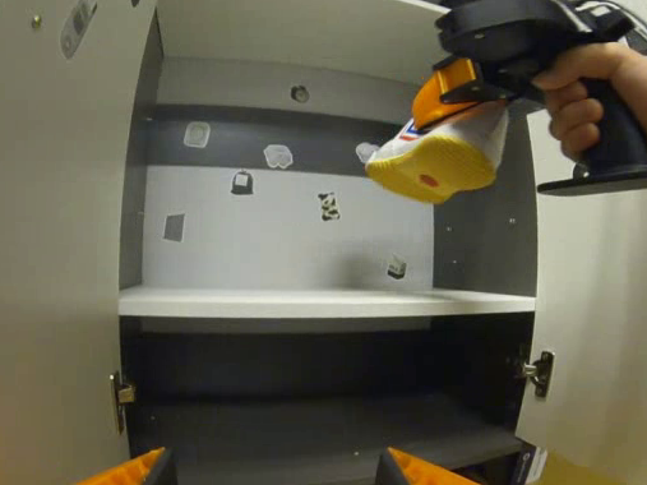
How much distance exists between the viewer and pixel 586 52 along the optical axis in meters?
0.186

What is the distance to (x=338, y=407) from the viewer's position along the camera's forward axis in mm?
525

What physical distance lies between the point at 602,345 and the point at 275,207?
19.50 inches

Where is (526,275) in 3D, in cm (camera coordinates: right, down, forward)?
(25.1, 4.0, 45.8)

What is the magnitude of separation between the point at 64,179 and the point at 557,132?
11.76 inches

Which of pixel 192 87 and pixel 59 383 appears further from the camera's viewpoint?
pixel 192 87

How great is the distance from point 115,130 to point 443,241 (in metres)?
0.539

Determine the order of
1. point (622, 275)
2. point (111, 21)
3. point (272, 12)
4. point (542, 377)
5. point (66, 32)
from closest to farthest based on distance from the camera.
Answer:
point (66, 32) < point (111, 21) < point (622, 275) < point (542, 377) < point (272, 12)

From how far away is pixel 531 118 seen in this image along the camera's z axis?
0.450 meters

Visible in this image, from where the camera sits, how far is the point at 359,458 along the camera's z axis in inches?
14.59

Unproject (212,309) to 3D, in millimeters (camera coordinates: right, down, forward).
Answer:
(-92, 63, 326)

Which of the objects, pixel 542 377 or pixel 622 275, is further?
pixel 542 377

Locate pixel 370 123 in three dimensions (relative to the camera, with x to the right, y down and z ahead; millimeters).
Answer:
(84, -234, 674)

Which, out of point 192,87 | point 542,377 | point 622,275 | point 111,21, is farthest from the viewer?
point 192,87

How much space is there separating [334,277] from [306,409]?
240 millimetres

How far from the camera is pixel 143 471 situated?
0.363 feet

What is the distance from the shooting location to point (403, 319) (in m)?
0.654

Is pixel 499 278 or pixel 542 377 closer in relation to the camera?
pixel 542 377

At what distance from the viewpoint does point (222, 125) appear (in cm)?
60.2

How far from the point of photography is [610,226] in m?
0.332

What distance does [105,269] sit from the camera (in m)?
0.274

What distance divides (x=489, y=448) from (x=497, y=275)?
0.840 ft

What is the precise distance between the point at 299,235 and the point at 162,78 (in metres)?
0.371
